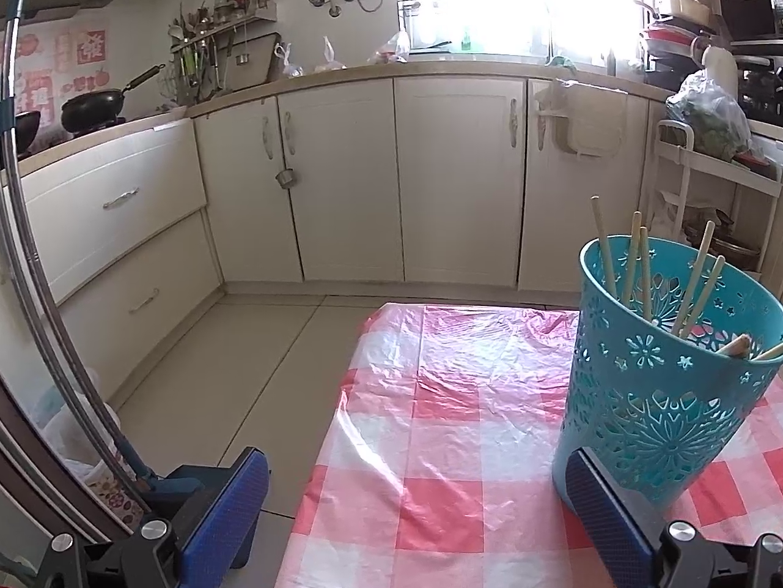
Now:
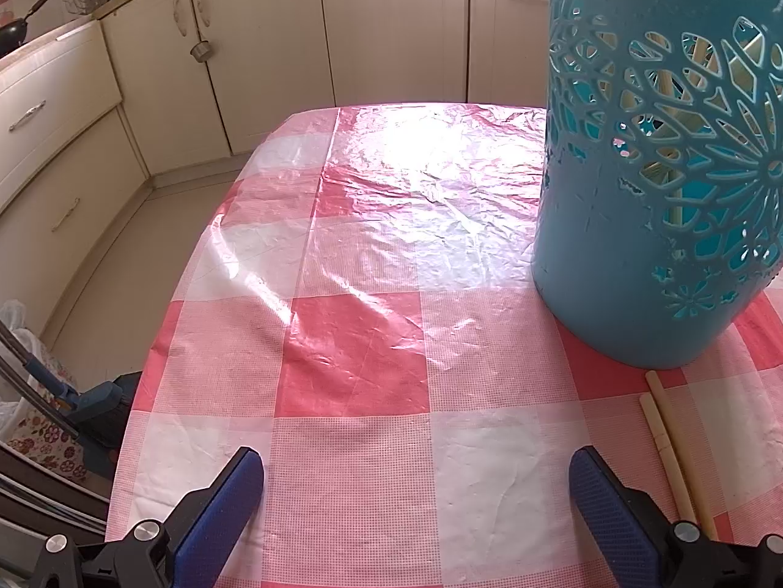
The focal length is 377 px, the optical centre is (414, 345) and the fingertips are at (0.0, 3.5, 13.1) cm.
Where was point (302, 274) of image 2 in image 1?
[409, 461]
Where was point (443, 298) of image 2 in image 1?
[496, 486]
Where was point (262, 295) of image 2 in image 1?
[384, 473]
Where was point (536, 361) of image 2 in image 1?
[545, 527]
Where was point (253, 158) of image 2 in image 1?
[361, 347]
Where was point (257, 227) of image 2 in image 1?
[374, 418]
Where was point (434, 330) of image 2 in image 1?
[489, 506]
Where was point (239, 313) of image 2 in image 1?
[369, 483]
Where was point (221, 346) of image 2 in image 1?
[358, 502]
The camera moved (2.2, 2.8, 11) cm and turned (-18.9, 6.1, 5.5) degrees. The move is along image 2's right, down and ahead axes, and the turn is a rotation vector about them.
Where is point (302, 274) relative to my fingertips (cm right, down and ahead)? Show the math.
In image 1: (409, 461)
Lens distortion: too large to triangulate
Depth ≈ 16.2 cm
Right of the camera ≈ -5.0 cm
Down from the camera ≈ -3.2 cm
Offset = (right, down, depth) - fingertips = (-5.0, -3.2, 16.2) - (0.0, 3.5, 13.1) = (-5.0, -6.7, 3.1) cm
Between the fingers? no
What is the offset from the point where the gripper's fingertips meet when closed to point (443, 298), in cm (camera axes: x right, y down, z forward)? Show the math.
In image 1: (496, 486)
Lens distortion: too large to triangulate
Depth ≈ 15.4 cm
Right of the camera = (x - centre x) * depth / focal length = (443 - 414) * 15.4 / 377 = 1.2 cm
Down from the camera = (y - centre y) * depth / focal length = (298 - 345) * 15.4 / 377 = -1.9 cm
Offset = (right, down, depth) - fingertips = (1.2, -1.9, 15.4) - (0.0, 3.5, 13.1) = (1.2, -5.4, 2.3) cm
Between the fingers? no
